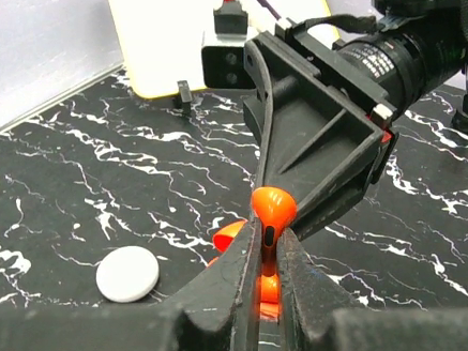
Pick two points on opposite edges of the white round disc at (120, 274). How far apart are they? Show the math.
Physical size ~ 4.8 cm
Edge pixels: (96, 274), (157, 274)
Size in pixels = 157 - 96 = 61 px
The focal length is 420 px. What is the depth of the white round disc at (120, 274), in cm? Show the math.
Distance = focal length * physical size / size in pixels = 420 * 4.8 / 61 = 33.0 cm
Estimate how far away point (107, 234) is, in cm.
39.0
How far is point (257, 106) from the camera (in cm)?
28.1
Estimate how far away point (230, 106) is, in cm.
55.3
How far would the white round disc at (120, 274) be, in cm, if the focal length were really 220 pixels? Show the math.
Distance = focal length * physical size / size in pixels = 220 * 4.8 / 61 = 17.3 cm
